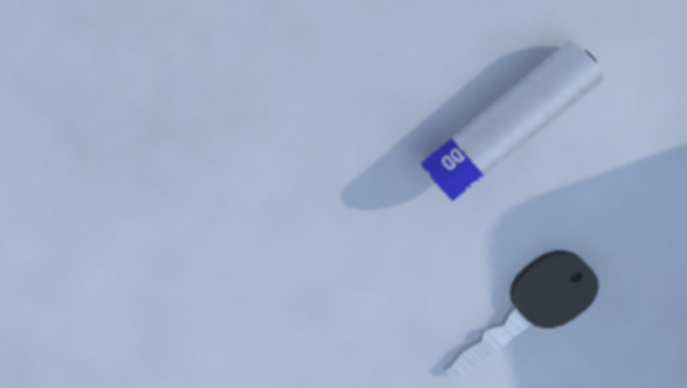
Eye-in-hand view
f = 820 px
Where along the depth axis is the battery @ (513, 119), counting from the camera (inches)? Number only.
9.2
how far away is the key @ (535, 304) from the camera in this shot
Measure in inches. Number only.
10.7
Depth estimate for the spot at (30, 229), please. Measure in inches. Number only.
9.3
Compute the depth of the spot at (76, 137) in camera coordinates. Measure in inches. Number only.
9.0
please estimate depth for the spot at (303, 285)
Measure in inches. Number only.
10.2
Quick one: depth of the spot at (243, 332) (inches)? Number only.
10.3
how far between the key @ (535, 304) and the battery @ (513, 119)
Measure in inches. Number only.
2.7
Need depth of the spot at (387, 193) from the camera. Measure in inches. Number only.
9.9
